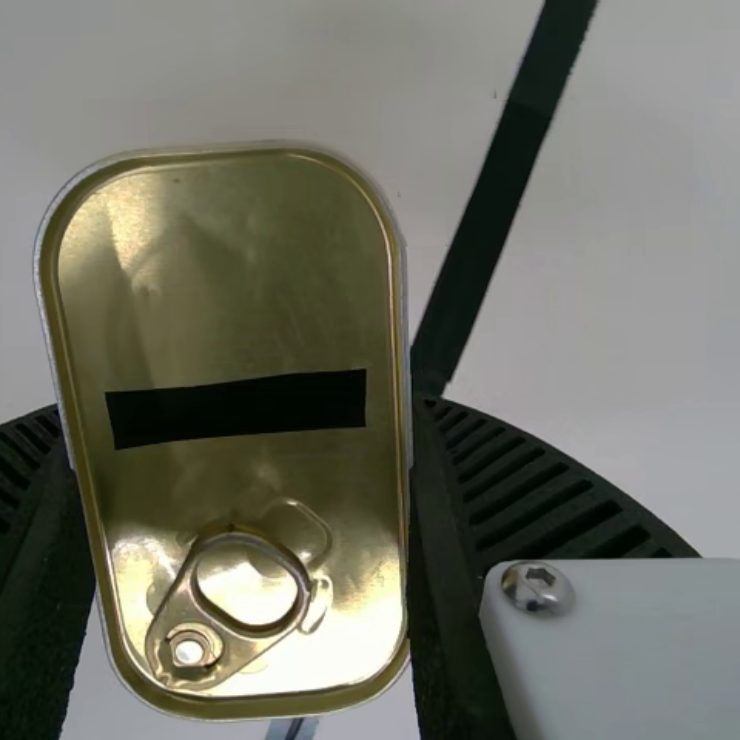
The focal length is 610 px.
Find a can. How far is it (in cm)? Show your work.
Location: (222, 285)
Edge pixels: (68, 443), (409, 421)
Span in pixels = √((409 - 68)² + (443 - 421)²) = 342 px
Real span ≈ 5.4 cm
Depth = focal length · real span / span in pixels = 610 · 5.4 / 342 = 9.6 cm
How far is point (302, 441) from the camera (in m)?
0.10
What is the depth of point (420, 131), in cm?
22.5
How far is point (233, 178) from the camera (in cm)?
8.9
